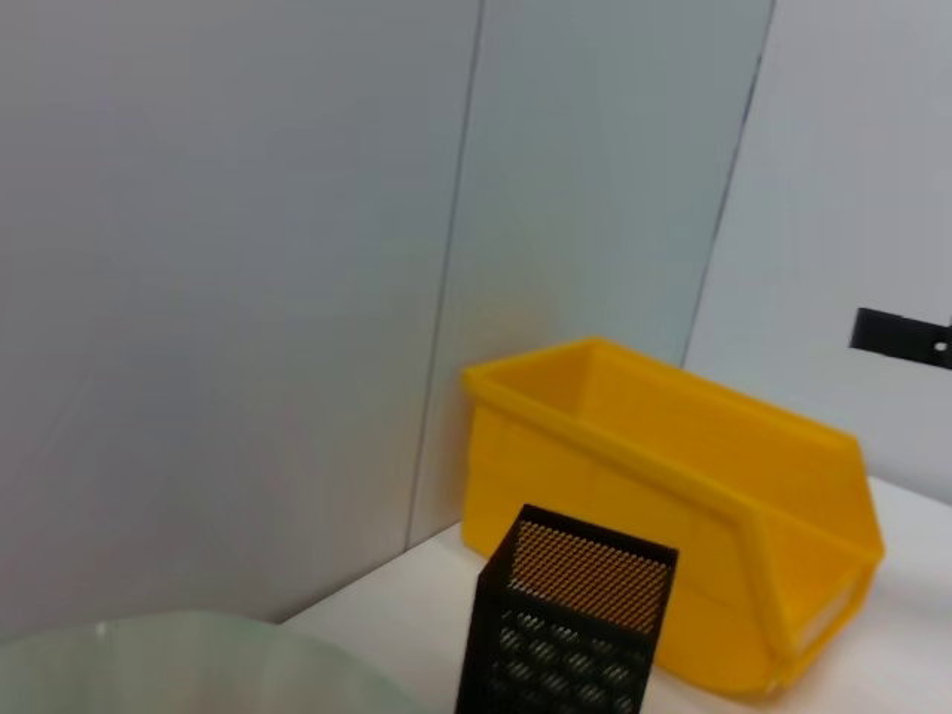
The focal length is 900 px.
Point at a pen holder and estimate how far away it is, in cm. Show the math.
Pixel: (573, 616)
Edge pixels: (474, 604), (654, 649)
Apparent span = √((654 − 474)² + (649 − 604)²) = 186 px
Physical span ≈ 6.9 cm
Depth = focal length × physical span / apparent span = 900 × 6.9 / 186 = 33.4 cm
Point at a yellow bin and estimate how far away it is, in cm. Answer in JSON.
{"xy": [668, 505], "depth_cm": 45.8}
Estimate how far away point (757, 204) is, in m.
0.782
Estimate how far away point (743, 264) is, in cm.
79.9
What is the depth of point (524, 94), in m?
0.497
